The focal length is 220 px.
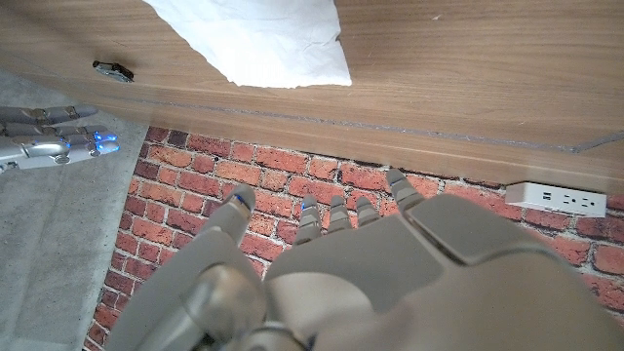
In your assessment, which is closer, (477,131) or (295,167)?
(477,131)

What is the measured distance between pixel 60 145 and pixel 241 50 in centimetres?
24.7

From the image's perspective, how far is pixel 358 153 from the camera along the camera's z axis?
575 mm

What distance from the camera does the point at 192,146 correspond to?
82.6cm

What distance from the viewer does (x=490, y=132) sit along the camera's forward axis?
31.3 centimetres

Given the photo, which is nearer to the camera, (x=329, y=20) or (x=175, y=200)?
(x=329, y=20)

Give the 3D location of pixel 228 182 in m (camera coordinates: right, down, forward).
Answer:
(-0.278, 0.005, 0.766)

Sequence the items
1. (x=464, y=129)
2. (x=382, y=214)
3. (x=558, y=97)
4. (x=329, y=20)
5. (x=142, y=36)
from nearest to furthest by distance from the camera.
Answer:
(x=329, y=20)
(x=558, y=97)
(x=142, y=36)
(x=464, y=129)
(x=382, y=214)

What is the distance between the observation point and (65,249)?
78.7 centimetres

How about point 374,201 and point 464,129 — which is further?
point 374,201

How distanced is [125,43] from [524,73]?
1.566 ft

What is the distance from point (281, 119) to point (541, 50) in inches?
14.92

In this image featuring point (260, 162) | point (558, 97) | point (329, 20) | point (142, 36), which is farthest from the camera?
point (260, 162)

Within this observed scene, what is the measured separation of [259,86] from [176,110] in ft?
1.221

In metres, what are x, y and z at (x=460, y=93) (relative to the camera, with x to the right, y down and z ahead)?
(0.173, -0.091, 0.245)

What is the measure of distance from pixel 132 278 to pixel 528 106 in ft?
3.854

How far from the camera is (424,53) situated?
0.660 feet

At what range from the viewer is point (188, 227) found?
788mm

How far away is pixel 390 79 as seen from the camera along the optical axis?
0.818 feet

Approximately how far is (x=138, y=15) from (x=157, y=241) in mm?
788

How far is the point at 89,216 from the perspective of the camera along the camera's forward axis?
825 mm

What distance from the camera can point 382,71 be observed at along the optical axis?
0.790ft

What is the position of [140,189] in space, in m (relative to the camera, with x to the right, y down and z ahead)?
(-0.668, 0.031, 0.872)
